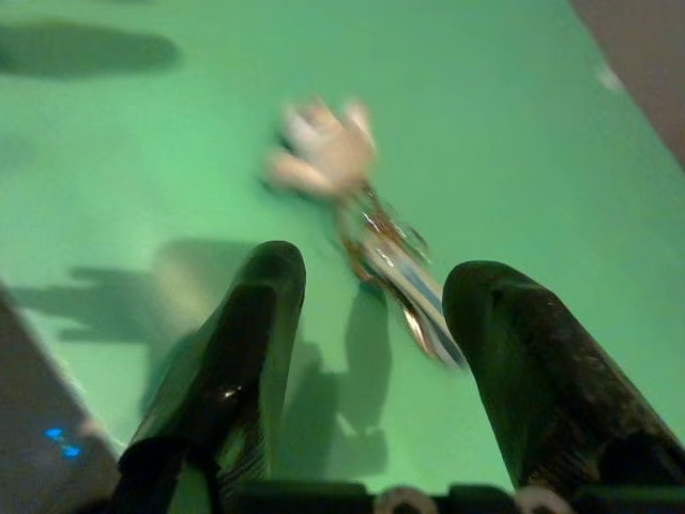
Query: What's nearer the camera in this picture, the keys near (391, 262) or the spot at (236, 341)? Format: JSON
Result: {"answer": "spot at (236, 341)"}
